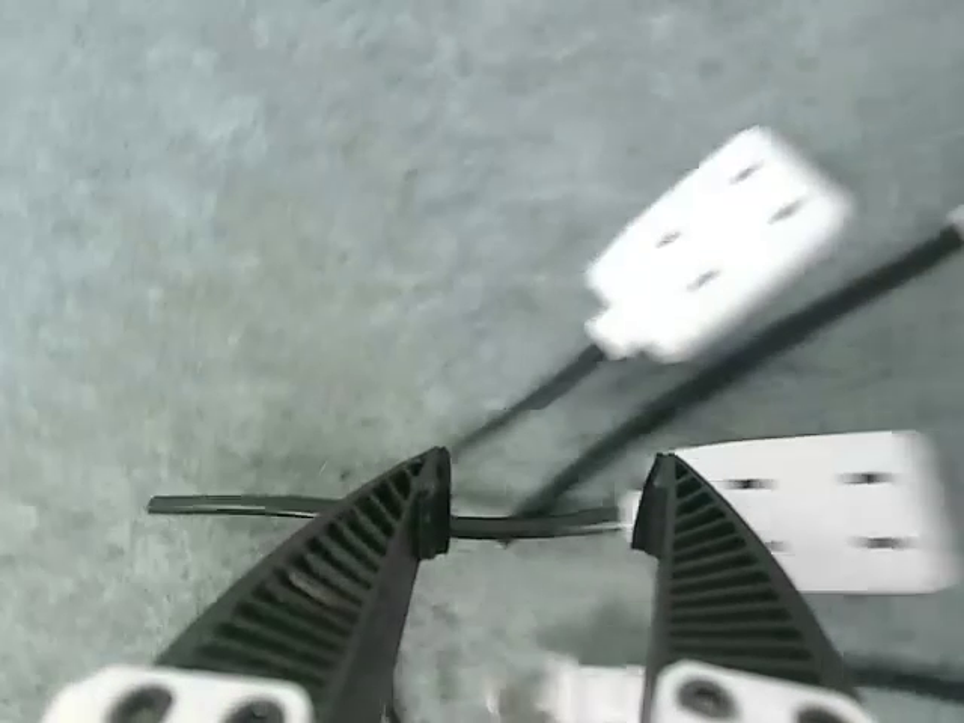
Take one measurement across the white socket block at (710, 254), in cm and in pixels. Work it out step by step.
Actual size ~ 3.3 cm
Opposite edges: (662, 196), (755, 308)
Size in pixels = sqrt((755 - 662)**2 + (308 - 196)**2) = 146 px
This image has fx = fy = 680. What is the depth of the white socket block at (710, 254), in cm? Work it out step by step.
Depth = focal length * actual size / size in pixels = 680 * 3.3 / 146 = 15.4 cm
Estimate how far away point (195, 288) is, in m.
0.213
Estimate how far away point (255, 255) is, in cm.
20.8
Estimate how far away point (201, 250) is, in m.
0.215
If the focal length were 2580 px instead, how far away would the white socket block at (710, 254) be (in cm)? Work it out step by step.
Depth = focal length * actual size / size in pixels = 2580 * 3.3 / 146 = 58.3 cm
